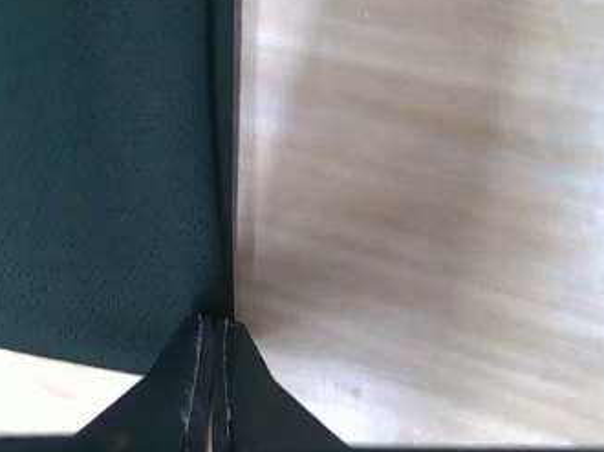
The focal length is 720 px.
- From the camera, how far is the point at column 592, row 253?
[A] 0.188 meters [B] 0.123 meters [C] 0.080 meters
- [B]
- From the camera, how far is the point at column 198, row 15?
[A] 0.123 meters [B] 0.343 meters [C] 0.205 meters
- [A]
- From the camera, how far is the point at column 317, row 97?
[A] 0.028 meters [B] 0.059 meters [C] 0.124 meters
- [C]
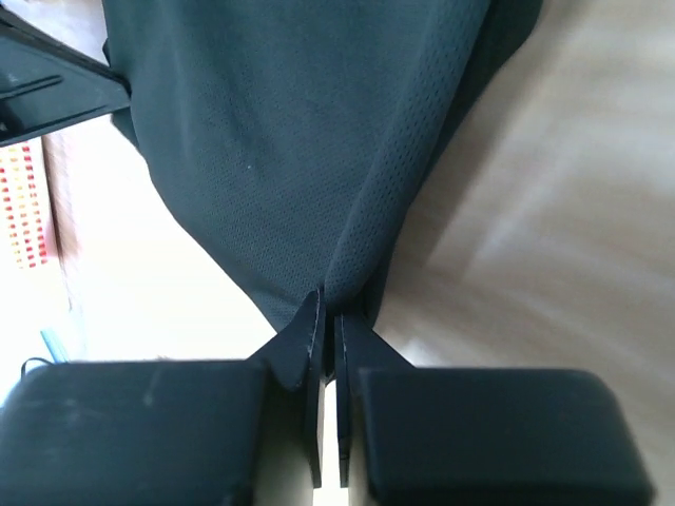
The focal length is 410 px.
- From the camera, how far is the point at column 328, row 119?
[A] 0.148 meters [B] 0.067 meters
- [A]
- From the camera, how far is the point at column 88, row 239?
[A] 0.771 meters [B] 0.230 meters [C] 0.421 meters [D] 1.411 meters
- [C]
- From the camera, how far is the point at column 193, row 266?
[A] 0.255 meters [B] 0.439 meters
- [A]
